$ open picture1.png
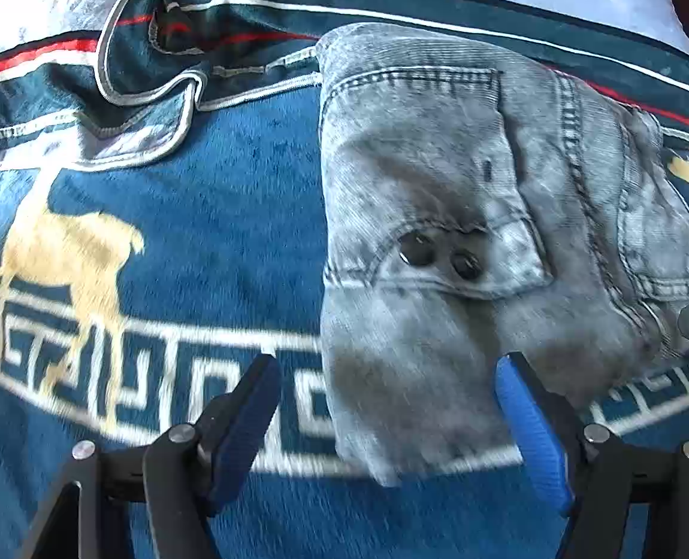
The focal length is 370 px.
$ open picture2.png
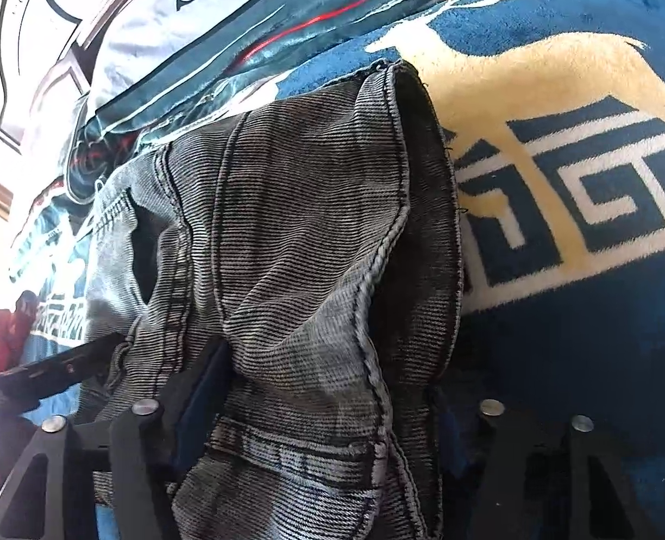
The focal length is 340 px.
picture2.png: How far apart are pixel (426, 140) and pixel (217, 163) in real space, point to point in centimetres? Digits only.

7.7

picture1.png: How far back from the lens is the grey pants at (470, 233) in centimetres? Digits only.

14.3

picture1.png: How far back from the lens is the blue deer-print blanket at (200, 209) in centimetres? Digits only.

20.6

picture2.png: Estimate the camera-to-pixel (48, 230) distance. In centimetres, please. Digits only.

48.7

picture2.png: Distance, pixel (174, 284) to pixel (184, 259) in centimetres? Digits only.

1.2

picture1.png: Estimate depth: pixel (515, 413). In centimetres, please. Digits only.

8.8

